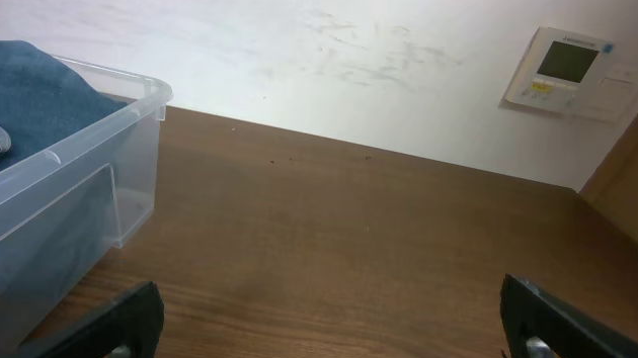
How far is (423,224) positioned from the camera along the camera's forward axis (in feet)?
1.490

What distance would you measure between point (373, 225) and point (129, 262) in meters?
0.276

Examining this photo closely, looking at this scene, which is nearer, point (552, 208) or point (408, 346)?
point (408, 346)

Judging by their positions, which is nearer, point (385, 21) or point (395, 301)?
point (395, 301)

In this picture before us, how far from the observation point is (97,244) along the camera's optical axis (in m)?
0.274

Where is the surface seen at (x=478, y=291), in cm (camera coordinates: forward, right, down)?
(36.3, 17.7, 12.5)

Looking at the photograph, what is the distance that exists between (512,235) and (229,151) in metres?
0.442

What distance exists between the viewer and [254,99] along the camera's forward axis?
0.603 metres

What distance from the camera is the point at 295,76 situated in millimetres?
581

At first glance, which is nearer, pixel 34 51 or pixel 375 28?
pixel 34 51

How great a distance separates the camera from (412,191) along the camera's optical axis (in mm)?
527

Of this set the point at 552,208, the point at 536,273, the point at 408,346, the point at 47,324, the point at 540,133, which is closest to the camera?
the point at 47,324

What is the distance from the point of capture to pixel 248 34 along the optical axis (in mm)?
548

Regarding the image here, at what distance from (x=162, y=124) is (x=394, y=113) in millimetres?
408

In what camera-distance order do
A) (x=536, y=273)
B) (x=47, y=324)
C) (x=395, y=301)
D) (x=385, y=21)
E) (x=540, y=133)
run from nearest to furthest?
1. (x=47, y=324)
2. (x=395, y=301)
3. (x=536, y=273)
4. (x=385, y=21)
5. (x=540, y=133)

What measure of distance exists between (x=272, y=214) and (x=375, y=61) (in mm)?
335

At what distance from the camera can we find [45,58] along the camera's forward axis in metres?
0.287

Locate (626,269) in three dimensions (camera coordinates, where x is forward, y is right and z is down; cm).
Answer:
(46.6, 43.8, 12.9)

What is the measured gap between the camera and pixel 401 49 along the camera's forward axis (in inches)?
21.94

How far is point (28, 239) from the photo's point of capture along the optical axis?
188 millimetres

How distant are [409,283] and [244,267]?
0.571ft

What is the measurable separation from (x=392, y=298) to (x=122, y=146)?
279 mm

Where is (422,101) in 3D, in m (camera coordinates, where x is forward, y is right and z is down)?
(0.601, 0.190, -0.142)
